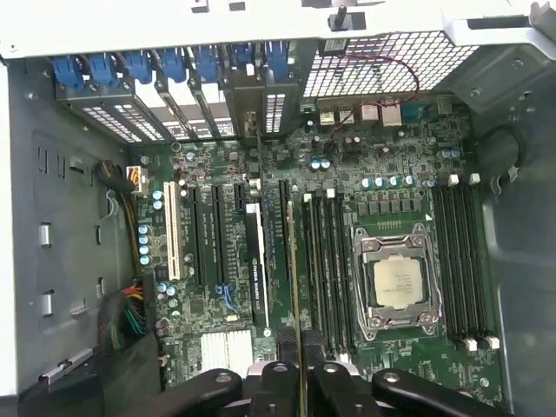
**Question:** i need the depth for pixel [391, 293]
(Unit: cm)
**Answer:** Somewhere near 30.9 cm.

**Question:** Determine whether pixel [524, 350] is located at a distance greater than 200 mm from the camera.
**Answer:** Yes.

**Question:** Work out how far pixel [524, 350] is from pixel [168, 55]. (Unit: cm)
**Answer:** Somewhere around 35.0 cm.

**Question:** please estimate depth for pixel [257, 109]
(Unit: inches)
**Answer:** Approximately 9.9 in.

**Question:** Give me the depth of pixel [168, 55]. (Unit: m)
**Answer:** It's 0.186 m away.

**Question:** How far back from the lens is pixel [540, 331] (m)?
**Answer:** 0.267 m or so.

